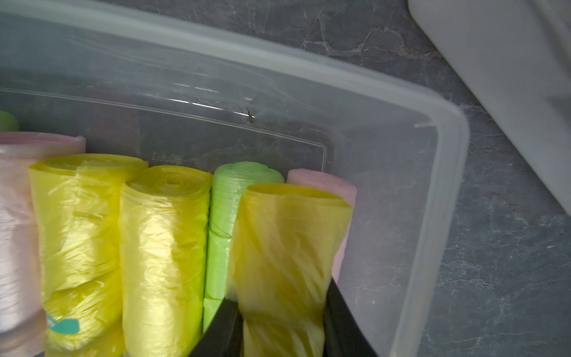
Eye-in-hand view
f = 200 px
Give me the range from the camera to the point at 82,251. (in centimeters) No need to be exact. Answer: I'd say 11 centimeters.
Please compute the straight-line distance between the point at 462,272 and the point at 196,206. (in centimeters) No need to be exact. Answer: I'd say 25 centimeters.
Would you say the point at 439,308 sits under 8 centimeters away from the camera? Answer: No
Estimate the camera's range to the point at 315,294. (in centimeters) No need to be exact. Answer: Its depth is about 7 centimeters.
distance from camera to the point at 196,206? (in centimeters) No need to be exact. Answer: The camera is 11 centimeters from the point at 196,206.
